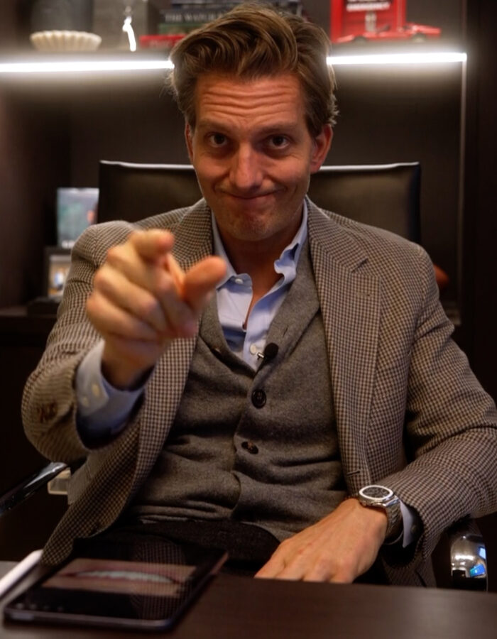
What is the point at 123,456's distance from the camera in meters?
1.44

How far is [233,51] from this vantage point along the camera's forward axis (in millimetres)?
1526

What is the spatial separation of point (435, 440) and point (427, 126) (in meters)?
1.50

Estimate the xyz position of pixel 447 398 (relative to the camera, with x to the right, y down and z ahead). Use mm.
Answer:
(336, 133, 1576)

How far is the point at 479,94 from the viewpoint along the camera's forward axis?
233 centimetres

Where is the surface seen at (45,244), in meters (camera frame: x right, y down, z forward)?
(-0.64, -0.24, 2.95)

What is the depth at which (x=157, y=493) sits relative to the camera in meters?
1.47

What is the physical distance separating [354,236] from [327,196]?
0.24 m

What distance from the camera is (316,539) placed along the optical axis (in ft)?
4.17

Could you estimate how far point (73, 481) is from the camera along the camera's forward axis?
1566 mm

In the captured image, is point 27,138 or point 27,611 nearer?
point 27,611

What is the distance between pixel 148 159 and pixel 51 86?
37cm

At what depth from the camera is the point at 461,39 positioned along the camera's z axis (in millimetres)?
2406

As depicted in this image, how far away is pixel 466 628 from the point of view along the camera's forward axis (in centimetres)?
79

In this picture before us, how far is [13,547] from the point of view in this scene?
2607mm

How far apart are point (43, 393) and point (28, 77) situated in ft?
6.01

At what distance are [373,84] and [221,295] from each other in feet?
4.73

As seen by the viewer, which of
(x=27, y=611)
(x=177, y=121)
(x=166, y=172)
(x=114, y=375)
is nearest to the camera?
(x=27, y=611)

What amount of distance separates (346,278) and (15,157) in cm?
147

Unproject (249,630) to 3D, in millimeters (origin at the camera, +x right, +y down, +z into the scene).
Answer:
(1, 254, 765)

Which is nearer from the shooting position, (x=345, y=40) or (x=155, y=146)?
(x=345, y=40)

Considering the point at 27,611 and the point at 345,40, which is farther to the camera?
the point at 345,40

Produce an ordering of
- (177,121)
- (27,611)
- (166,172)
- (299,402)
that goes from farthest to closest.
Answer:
(177,121), (166,172), (299,402), (27,611)
